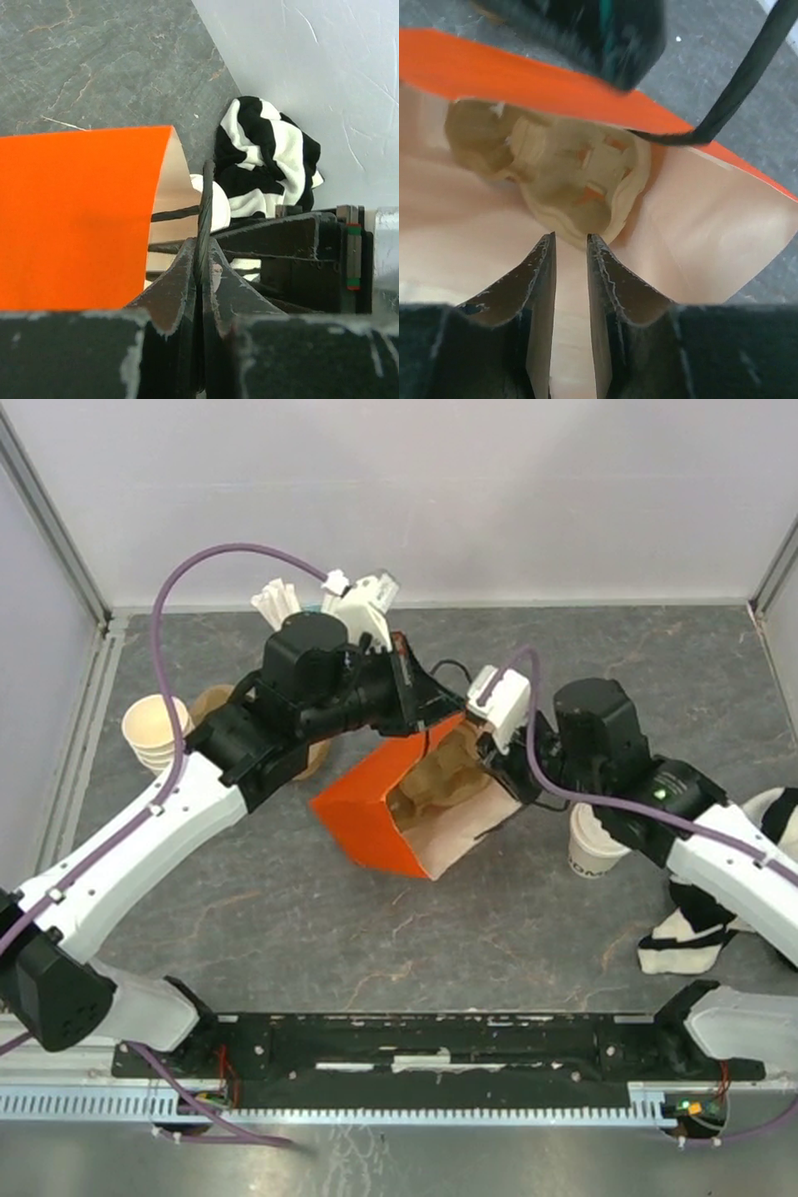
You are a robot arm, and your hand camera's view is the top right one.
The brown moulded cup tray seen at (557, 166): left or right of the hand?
left
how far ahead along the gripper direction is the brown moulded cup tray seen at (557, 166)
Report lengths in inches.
I'd say 5.3 inches.
